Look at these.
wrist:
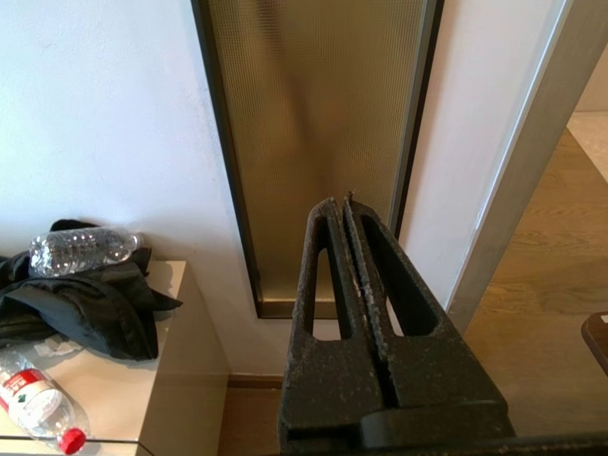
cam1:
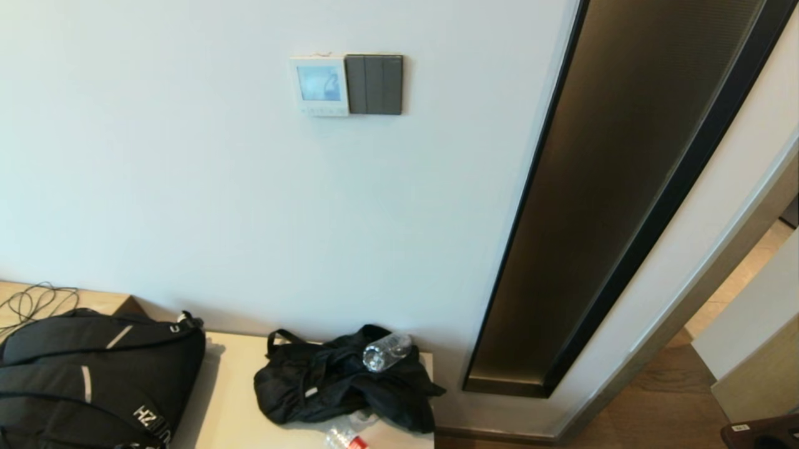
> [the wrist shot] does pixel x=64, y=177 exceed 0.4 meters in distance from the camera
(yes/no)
yes
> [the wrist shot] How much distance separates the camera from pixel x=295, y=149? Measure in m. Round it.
0.58 meters
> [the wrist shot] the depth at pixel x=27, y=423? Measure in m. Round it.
0.57 meters
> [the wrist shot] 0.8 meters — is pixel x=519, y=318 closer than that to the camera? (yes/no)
no
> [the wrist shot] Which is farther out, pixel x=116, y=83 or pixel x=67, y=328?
pixel x=67, y=328
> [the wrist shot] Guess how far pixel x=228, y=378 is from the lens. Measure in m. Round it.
1.15 meters
